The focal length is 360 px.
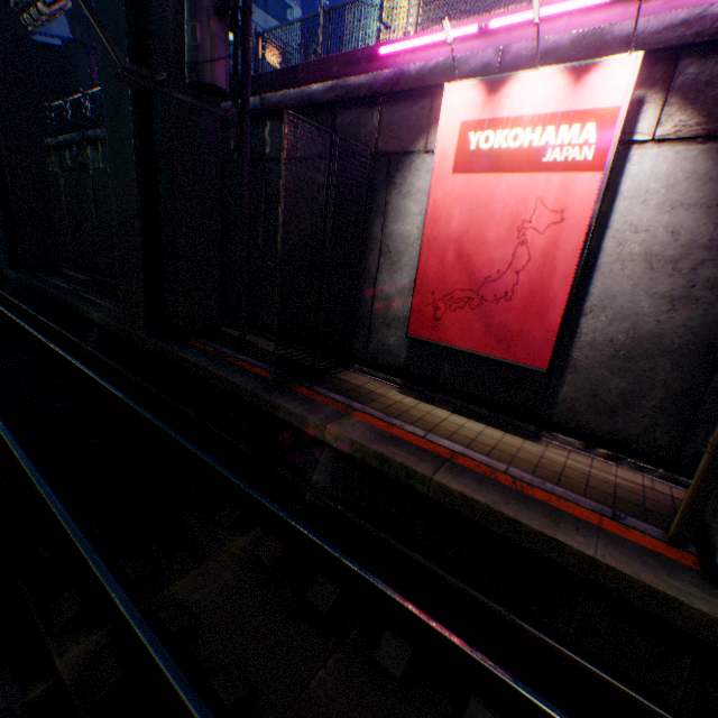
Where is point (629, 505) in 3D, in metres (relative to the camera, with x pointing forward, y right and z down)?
(4.94, 3.73, 2.02)

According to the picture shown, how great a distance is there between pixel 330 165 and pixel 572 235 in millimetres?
4391

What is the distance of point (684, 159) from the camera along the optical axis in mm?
4969

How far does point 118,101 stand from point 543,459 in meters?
11.9

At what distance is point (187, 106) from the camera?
8.36 meters

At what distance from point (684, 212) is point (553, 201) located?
1732mm

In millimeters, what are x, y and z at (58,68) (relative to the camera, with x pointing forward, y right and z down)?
(20047, -16758, -16194)

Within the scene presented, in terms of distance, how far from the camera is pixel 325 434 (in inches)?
245

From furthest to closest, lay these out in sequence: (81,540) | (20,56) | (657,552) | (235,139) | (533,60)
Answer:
(20,56)
(235,139)
(533,60)
(81,540)
(657,552)

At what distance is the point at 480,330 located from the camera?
641 centimetres

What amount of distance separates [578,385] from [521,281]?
2.12 meters

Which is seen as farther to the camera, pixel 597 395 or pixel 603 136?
pixel 597 395

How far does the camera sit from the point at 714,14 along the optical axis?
175 inches

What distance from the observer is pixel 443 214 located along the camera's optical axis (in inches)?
253

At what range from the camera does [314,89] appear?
8.13m

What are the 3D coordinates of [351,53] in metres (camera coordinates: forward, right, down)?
(8.00, -0.16, -6.81)

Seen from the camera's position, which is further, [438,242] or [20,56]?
[20,56]

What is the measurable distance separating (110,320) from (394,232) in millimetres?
9086

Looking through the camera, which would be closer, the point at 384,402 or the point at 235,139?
the point at 384,402

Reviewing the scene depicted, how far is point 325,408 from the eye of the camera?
266 inches

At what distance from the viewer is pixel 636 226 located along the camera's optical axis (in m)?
5.40

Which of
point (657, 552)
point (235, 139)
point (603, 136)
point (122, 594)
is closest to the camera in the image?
point (122, 594)

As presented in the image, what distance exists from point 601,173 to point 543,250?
120 centimetres
